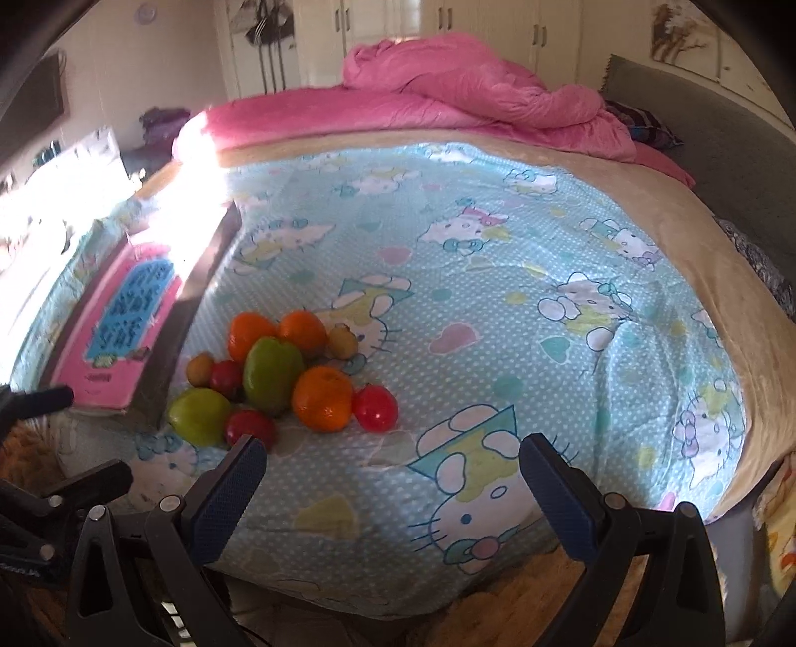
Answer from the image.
Operator: Does a 0.7 inches opening suffice to grasp the red tomato at column 374, row 408 across its width?
Robot: No
Operator: What is the distance between the camera and the red tomato at column 374, row 408?
Robot: 6.9 inches
Operator: Find the depth of the rumpled pink duvet at column 472, row 100.
Robot: 19.3 inches
Operator: What is the direct line distance between the red tomato at column 374, row 408 and the rumpled pink duvet at column 472, row 100?
Robot: 26.9 inches
